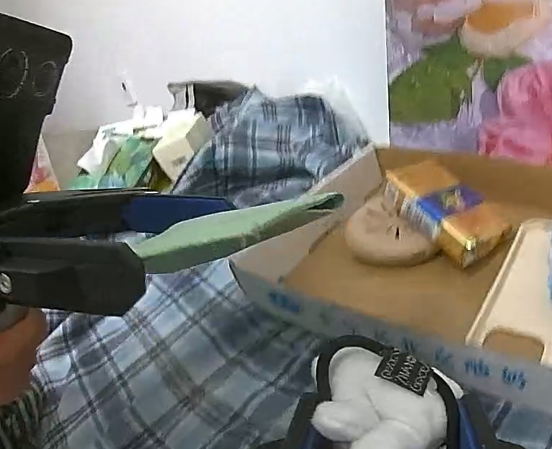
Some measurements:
In camera coordinates, the spot at pixel (337, 424) has a depth of 9.0 centimetres.
In this image, the depth of the spot at pixel (509, 1) is roughly 29.4 centimetres.
Of the spot at pixel (46, 393) and the spot at pixel (207, 398), the one sitting further away is the spot at pixel (46, 393).
When the spot at pixel (380, 104) and the spot at pixel (409, 311) are compared by distance to the camera, the closer is the spot at pixel (409, 311).
The camera is separated from the spot at pixel (250, 41) by 62.5 centimetres.
The distance from the spot at pixel (250, 41) to the spot at pixel (337, 424) is 62.4 centimetres.
The Euclidean distance from the spot at pixel (207, 398) to the spot at pixel (380, 104) measures 39.4 centimetres.
